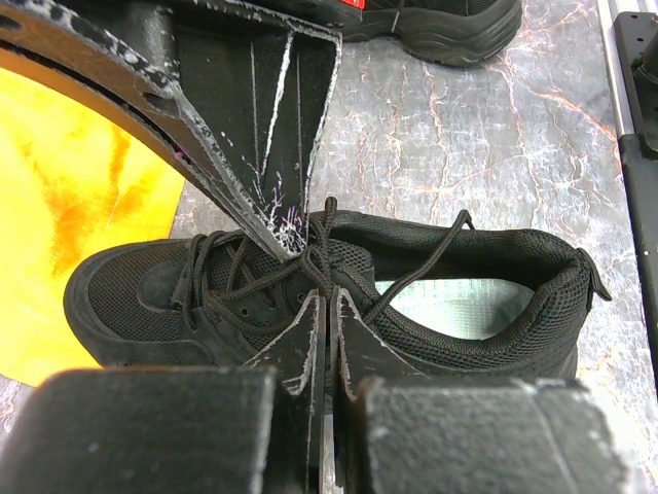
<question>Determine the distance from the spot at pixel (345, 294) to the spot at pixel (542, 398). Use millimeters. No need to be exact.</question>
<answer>109 mm</answer>
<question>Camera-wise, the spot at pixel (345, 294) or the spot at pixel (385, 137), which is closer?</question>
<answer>The spot at pixel (345, 294)</answer>
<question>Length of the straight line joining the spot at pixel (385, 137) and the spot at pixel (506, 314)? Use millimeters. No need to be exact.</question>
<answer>198 mm</answer>
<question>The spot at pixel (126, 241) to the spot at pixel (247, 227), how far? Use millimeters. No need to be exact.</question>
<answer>197 mm</answer>
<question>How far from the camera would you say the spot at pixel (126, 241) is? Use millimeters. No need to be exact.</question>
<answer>299 mm</answer>
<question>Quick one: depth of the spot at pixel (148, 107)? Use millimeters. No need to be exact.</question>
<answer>98 mm</answer>
